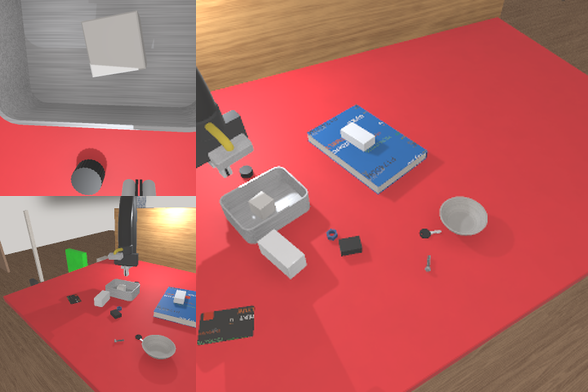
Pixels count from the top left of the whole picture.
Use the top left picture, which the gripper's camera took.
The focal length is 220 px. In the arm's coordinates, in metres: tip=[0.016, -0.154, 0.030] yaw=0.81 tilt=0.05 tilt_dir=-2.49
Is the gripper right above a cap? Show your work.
Cap: pixel (88, 177)
Going straight down, the gripper lands at: (142, 152)
Offset right in the image ≈ -0.045 m
Offset up in the image ≈ -0.019 m
Image right, in the arm's axes = (cos(yaw), sin(yaw)) = (cos(0.81), sin(0.81)) = (0.689, 0.724)
Image up, in the arm's axes = (-sin(yaw), cos(yaw)) = (-0.724, 0.689)
Move = offset right * image right + offset up * image up = -0.045 * (0.689, 0.724) + (-0.019) * (-0.724, 0.689) = (-0.017, -0.046) m
New position = tip + move = (0.016, -0.154) + (-0.017, -0.046) = (-0.001, -0.200) m
Length of the move = sqrt((-0.017)^2 + (-0.046)^2) = 0.049 m
Lined up (within 0.02 m)? 0.049 >= 0.02, so no
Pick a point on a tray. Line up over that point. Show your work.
Tray: pixel (62, 80)
Going straight down, the gripper lands at: (142, 152)
Offset right in the image ≈ -0.066 m
Offset up in the image ≈ 0.062 m
Image right, in the arm's axes = (cos(yaw), sin(yaw)) = (cos(0.81), sin(0.81)) = (0.689, 0.724)
Image up, in the arm's axes = (-sin(yaw), cos(yaw)) = (-0.724, 0.689)
Move = offset right * image right + offset up * image up = -0.066 * (0.689, 0.724) + 0.062 * (-0.724, 0.689) = (-0.090, -0.005) m
New position = tip + move = (0.016, -0.154) + (-0.090, -0.005) = (-0.074, -0.159) m
Length of the move = sqrt((-0.090)^2 + (-0.005)^2) = 0.090 m
Lined up before moving (within 0.02 m)? 0.090 >= 0.02, so no
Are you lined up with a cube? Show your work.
Cube: pixel (115, 43)
Going straight down, the gripper lands at: (142, 152)
Offset right in the image ≈ -0.015 m
Offset up in the image ≈ 0.092 m
Image right, in the arm's axes = (cos(yaw), sin(yaw)) = (cos(0.81), sin(0.81)) = (0.689, 0.724)
Image up, in the arm's axes = (-sin(yaw), cos(yaw)) = (-0.724, 0.689)
Move = offset right * image right + offset up * image up = -0.015 * (0.689, 0.724) + 0.092 * (-0.724, 0.689) = (-0.077, 0.053) m
New position = tip + move = (0.016, -0.154) + (-0.077, 0.053) = (-0.061, -0.101) m
Length of the move = sqrt((-0.077)^2 + 0.053^2) = 0.093 m
Lined up (within 0.02 m)? 0.093 >= 0.02, so no
